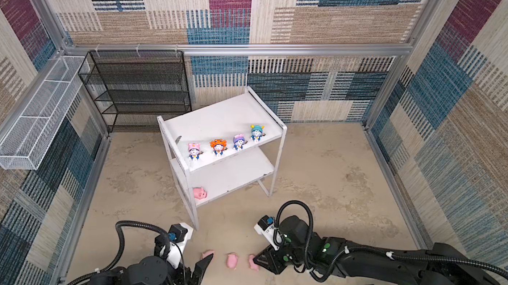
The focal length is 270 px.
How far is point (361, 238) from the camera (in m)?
0.905
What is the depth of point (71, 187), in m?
1.007
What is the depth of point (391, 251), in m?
0.516
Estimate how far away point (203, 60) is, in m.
1.029
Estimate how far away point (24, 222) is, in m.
0.774
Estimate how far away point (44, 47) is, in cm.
87.7
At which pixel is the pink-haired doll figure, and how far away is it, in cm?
(194, 151), 66.4 cm
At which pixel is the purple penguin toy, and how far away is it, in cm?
(238, 140), 68.1 cm
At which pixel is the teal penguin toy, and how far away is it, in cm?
(257, 131), 70.1 cm
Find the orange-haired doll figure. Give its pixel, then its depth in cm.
(218, 145), 67.1 cm
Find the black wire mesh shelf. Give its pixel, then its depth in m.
(130, 89), 1.119 m
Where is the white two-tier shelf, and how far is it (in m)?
(220, 146), 0.672 m
